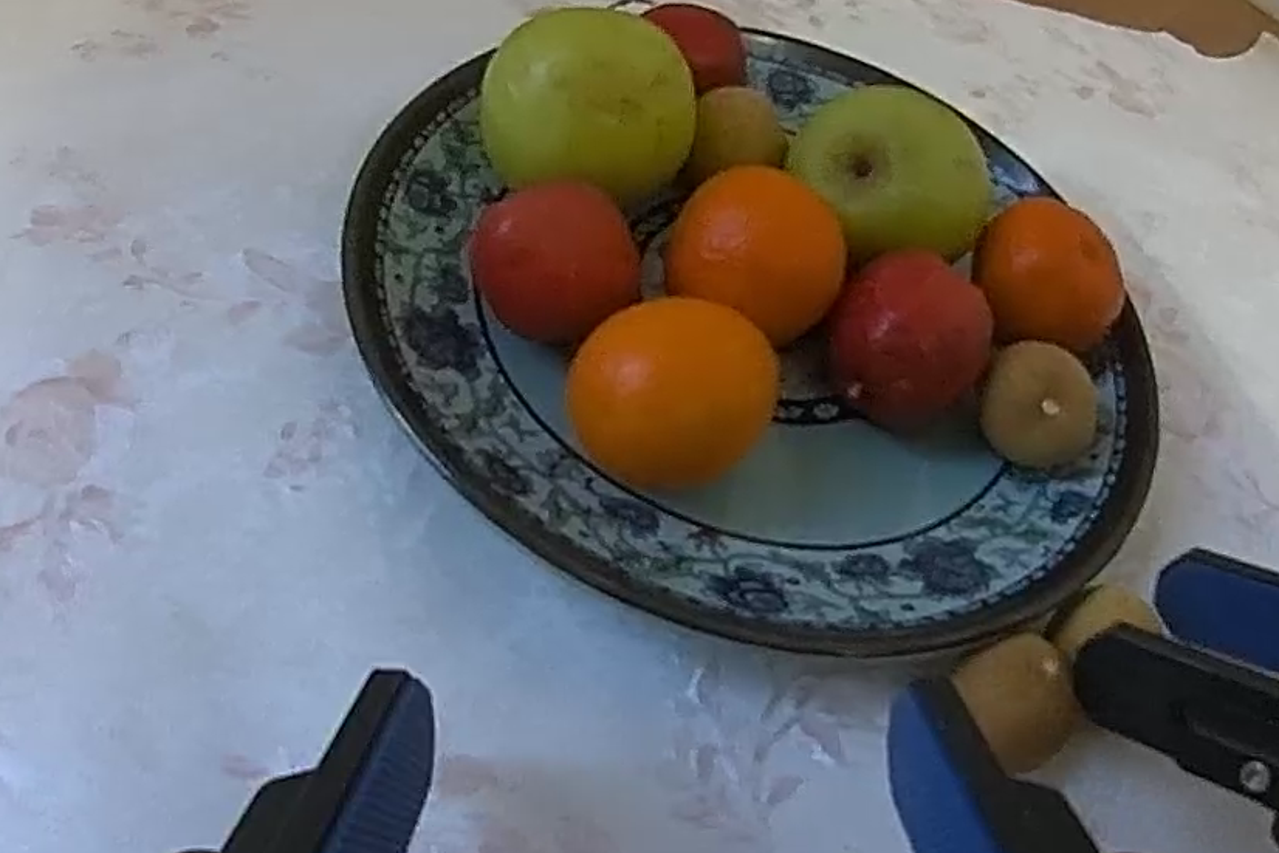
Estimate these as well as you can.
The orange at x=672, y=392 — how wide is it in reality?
3.5 centimeters
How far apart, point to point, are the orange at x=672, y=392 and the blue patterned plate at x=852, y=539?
4.7 centimeters
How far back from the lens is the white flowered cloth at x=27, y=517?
14.1 centimeters
